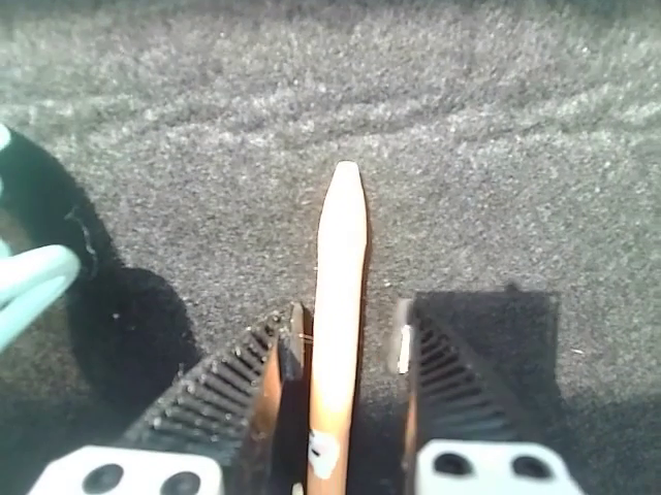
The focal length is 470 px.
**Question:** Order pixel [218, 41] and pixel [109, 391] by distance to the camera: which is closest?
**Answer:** Pixel [218, 41]

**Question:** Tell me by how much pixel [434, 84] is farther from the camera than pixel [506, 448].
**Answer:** 3.3cm

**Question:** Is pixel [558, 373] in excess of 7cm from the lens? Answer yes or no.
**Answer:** Yes

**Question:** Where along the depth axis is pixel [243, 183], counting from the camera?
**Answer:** 11.5cm

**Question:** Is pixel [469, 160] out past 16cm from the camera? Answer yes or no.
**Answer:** No

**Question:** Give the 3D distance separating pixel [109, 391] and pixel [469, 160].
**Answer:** 11.5cm

